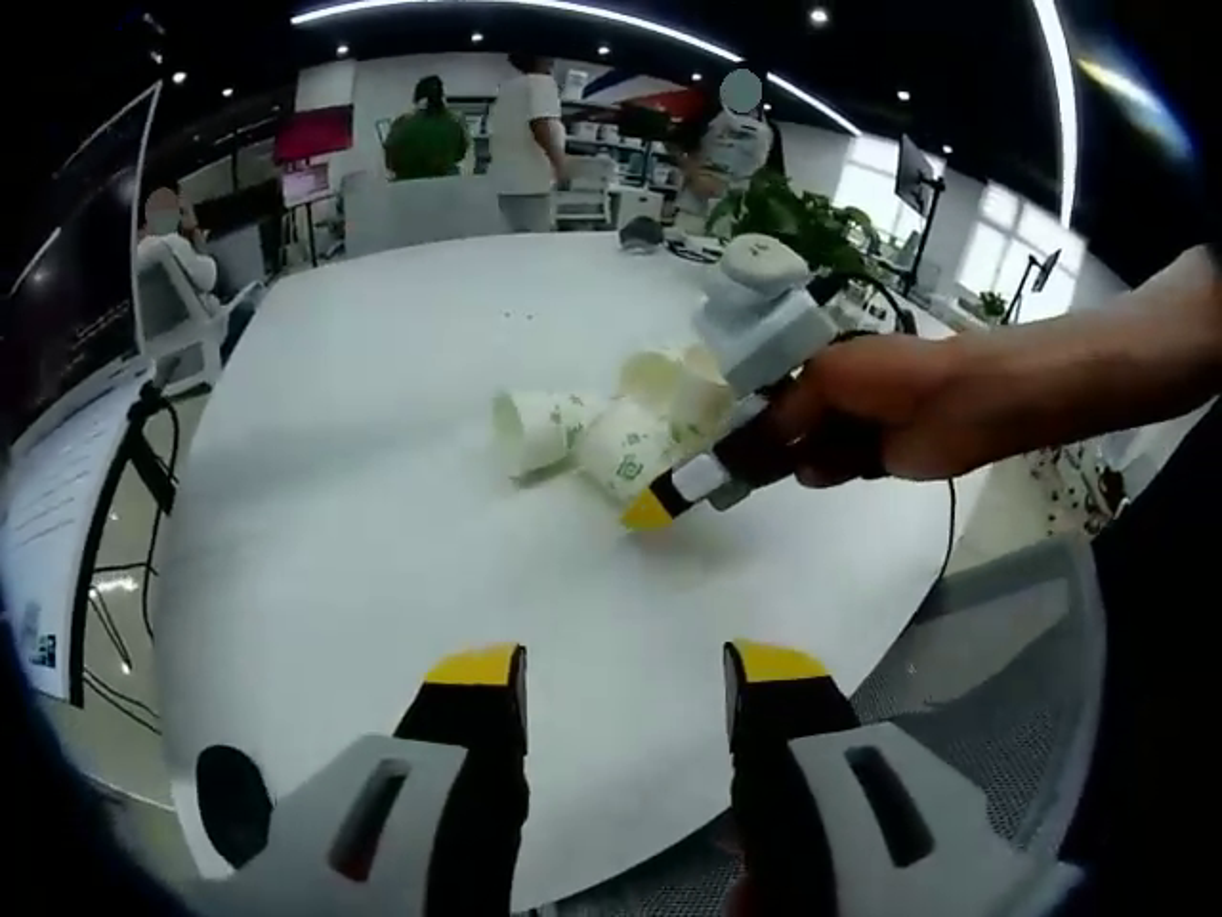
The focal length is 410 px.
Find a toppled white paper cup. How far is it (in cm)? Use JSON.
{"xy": [537, 425], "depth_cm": 29.7}
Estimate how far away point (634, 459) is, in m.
0.305
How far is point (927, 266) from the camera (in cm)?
313.5
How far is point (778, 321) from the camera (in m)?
0.180
